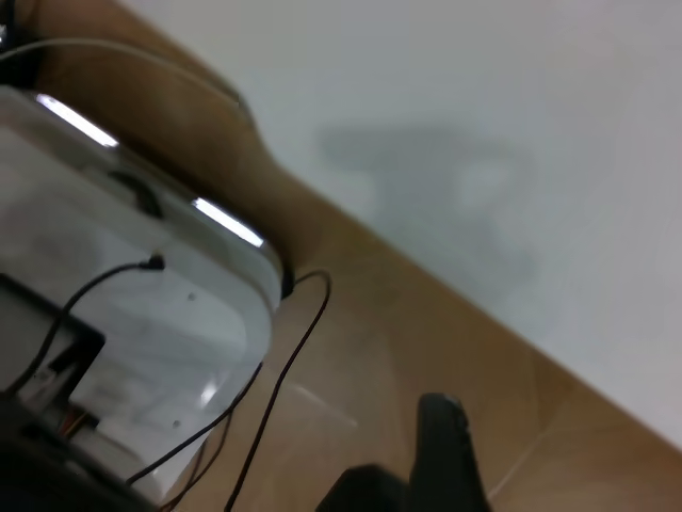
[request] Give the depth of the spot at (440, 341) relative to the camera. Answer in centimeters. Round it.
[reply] Around 46 cm.
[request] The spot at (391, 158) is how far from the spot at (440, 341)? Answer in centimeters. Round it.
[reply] Around 13 cm.
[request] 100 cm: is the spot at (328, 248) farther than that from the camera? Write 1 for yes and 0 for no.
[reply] 0
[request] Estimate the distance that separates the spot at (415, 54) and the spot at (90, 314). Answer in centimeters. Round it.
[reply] Around 27 cm.
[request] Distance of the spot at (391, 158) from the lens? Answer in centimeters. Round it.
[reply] Around 42 cm.
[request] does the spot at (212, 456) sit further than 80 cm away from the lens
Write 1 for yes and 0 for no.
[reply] 0
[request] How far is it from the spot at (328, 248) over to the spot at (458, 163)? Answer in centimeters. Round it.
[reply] Around 10 cm.
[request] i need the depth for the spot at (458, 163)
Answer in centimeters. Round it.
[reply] Around 43 cm.
